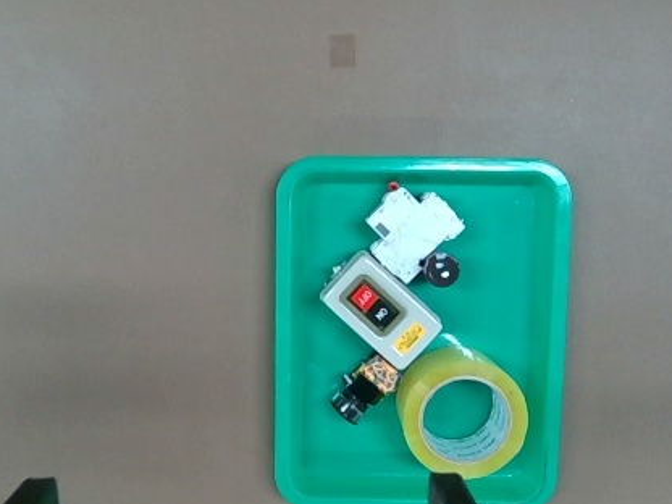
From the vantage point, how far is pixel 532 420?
607mm

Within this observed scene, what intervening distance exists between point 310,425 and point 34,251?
0.316m

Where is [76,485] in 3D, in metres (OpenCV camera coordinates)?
(-0.260, 0.234, 0.606)

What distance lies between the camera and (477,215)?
593 mm

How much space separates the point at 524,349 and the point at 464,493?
49.4cm

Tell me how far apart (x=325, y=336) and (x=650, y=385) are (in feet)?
1.031

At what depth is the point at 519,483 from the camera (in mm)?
610

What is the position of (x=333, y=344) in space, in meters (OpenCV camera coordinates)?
(-0.003, 0.089, 0.600)

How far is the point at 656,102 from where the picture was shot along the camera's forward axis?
1.944 feet

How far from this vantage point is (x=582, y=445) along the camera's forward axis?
62.4cm

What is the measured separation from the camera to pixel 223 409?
0.605 meters

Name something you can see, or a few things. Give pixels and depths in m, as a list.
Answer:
- tape (464, 415): 0.614 m
- green tray (315, 343): 0.600 m

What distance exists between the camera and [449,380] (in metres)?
0.559

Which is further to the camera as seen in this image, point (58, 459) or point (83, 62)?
point (58, 459)

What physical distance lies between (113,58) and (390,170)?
0.276 metres

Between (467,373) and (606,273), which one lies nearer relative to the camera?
(467,373)

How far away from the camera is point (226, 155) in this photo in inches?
22.85
